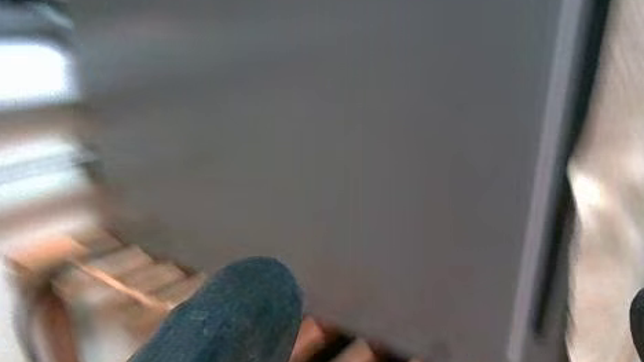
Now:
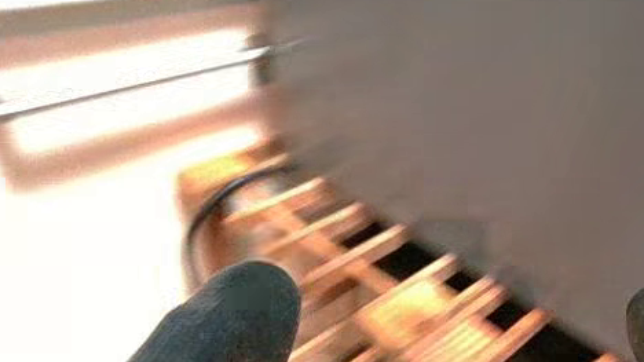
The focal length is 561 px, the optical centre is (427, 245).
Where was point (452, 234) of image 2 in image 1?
hidden
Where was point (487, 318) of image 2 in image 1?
hidden
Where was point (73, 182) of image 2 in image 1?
out of view
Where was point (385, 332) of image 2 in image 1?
hidden
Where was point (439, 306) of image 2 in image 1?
hidden
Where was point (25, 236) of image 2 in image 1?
out of view
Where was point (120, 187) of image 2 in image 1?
out of view
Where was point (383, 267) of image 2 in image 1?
hidden
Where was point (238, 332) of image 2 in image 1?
on the gripper
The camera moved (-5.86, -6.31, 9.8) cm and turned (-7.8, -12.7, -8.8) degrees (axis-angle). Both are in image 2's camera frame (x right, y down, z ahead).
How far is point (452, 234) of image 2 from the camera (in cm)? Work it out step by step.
Match in image 1: hidden, so can't triangulate
Depth by eye ~ 36.3 cm
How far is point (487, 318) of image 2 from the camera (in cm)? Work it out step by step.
Match in image 1: hidden, so can't triangulate
Depth by eye ~ 34.0 cm
